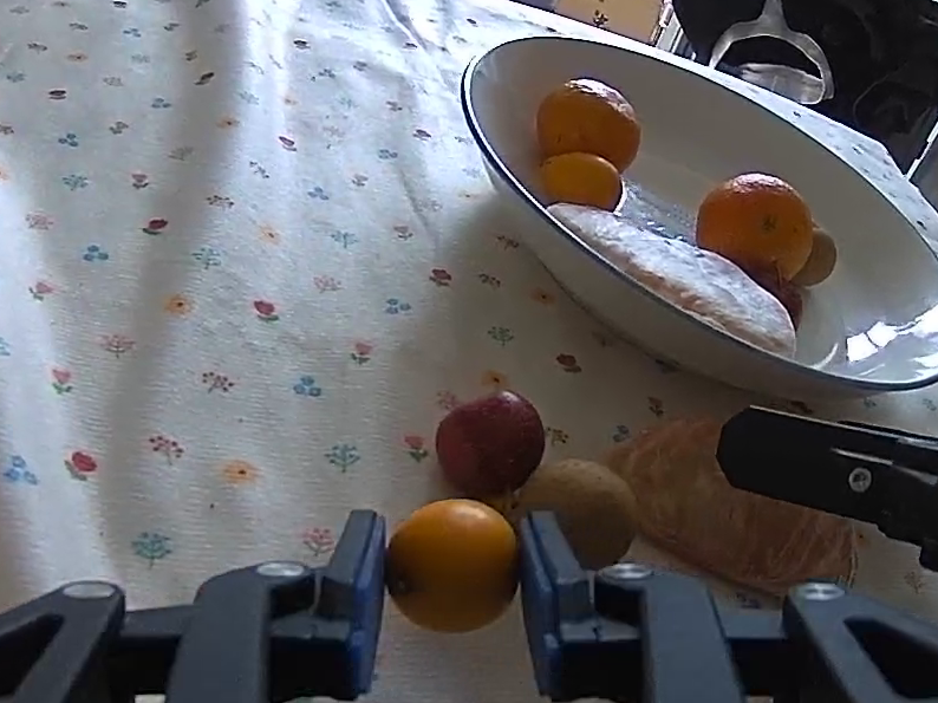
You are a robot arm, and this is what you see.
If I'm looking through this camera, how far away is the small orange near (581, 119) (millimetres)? 313 millimetres
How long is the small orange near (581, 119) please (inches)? 1.6 inches
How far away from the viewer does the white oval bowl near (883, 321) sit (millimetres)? 312 millimetres
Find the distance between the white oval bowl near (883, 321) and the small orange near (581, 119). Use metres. 0.140 metres
